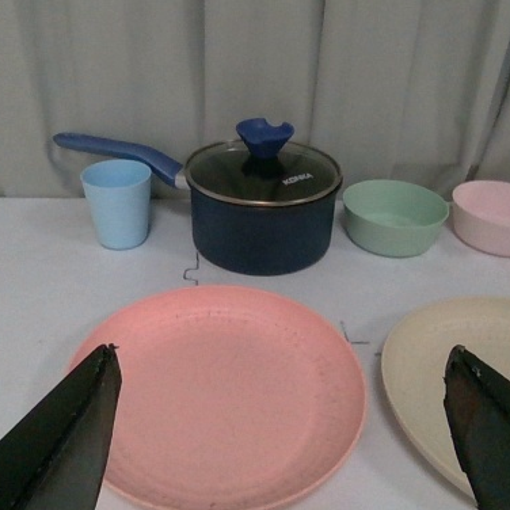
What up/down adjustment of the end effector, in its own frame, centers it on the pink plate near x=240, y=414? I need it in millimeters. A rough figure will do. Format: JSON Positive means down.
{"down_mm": 254}
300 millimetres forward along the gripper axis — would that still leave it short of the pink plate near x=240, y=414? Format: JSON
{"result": false}
